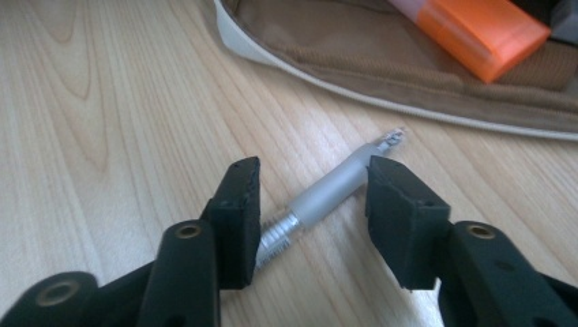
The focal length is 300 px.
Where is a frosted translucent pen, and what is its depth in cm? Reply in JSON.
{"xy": [315, 202], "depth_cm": 10.3}
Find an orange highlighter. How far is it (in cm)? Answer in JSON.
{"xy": [484, 30], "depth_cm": 10.6}
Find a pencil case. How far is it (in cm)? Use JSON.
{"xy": [345, 44], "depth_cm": 13.3}
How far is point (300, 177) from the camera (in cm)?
11.7
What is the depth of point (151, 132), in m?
0.13
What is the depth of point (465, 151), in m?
0.12
